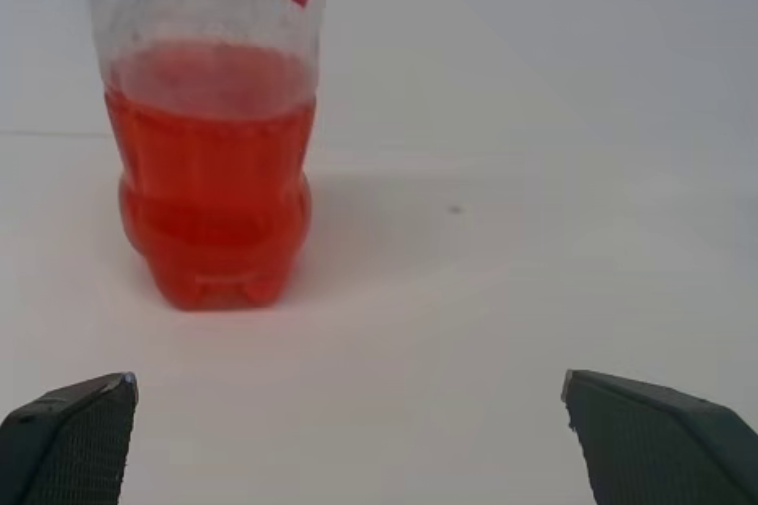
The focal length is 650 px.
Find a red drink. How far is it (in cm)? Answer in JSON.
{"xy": [211, 118], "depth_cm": 16.7}
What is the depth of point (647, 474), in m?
0.08
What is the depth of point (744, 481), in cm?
6.5
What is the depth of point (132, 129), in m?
0.17
